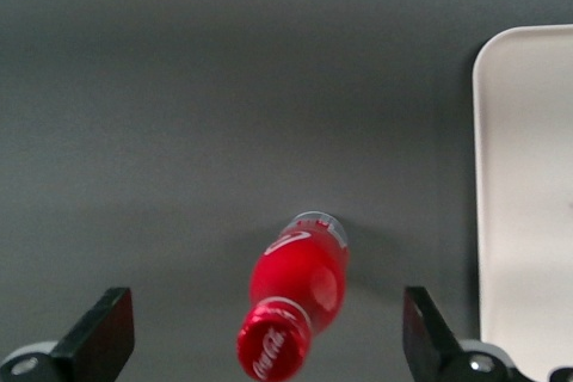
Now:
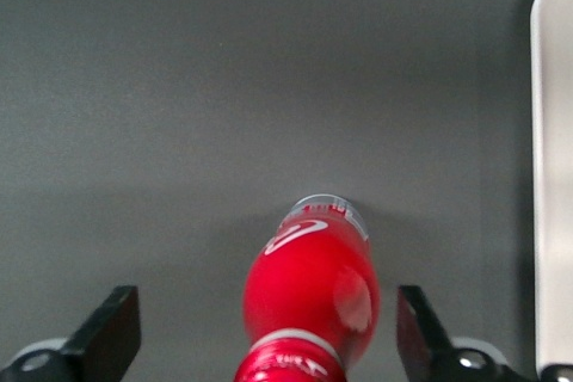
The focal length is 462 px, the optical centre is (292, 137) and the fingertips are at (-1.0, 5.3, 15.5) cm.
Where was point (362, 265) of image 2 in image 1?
[334, 265]
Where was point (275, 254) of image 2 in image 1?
[271, 255]
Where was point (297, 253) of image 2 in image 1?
[286, 254]
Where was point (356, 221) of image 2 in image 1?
[337, 232]
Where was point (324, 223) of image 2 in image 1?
[307, 234]
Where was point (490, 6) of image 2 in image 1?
[442, 65]
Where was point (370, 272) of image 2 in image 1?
[341, 270]
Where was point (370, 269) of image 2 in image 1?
[341, 268]
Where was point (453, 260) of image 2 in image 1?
[416, 264]
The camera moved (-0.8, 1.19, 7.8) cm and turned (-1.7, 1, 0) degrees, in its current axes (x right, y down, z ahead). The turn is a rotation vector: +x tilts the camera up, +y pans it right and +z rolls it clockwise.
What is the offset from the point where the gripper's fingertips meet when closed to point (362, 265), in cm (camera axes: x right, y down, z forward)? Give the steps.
Same point in image 1: (334, 265)
Lens distortion: small
With the camera's turn undone = (334, 265) rotated by (1.7, -1, 0) degrees = (326, 250)
Disparity in x = 326 − 362 = -36 px
Pixels from centre = 326 − 292 = 34 px
Depth = (focal length × move right − pixels from centre × move ahead) / disparity = (462 × (-0.8) − 34 × 7.8) / (-36) = (-369.6 − 265.2) / (-36) = -634.8 / (-36) = 17.6 cm
Right of the camera = (x − centre x) × depth / focal length = (362 − 292) × 17.6 / 462 = 2.7 cm
Down from the camera = (y − centre y) × depth / focal length = (265 − 137) × 17.6 / 462 = 4.9 cm
Offset = (right, down, depth) − fingertips = (2.7, 4.9, 17.6) − (-1.0, 5.3, 15.5) = (3.7, -0.4, 2.1) cm
Between the fingers? no
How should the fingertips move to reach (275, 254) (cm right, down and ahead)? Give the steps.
Same point in image 1: (271, 255)
Lens distortion: small, but the parallax is too slight for a reliable depth
Depth ≈ 16.7 cm
Right of the camera = (x − centre x) × depth / focal length = (275 − 292) × 16.7 / 462 = -0.6 cm
Down from the camera = (y − centre y) × depth / focal length = (254 − 137) × 16.7 / 462 = 4.2 cm
Offset = (right, down, depth) − fingertips = (-0.6, 4.2, 16.7) − (-1.0, 5.3, 15.5) = (0.4, -1.1, 1.2) cm
Between the fingers? maybe
